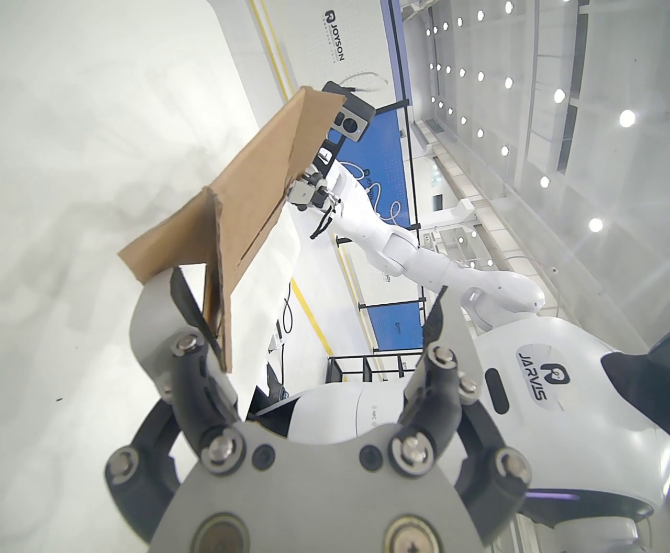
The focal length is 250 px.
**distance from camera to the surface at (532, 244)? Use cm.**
418.0

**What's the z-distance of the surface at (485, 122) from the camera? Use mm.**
4764

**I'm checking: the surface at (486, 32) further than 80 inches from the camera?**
yes

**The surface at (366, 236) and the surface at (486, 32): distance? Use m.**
6.328

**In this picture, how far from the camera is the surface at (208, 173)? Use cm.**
40.8

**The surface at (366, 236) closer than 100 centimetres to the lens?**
yes

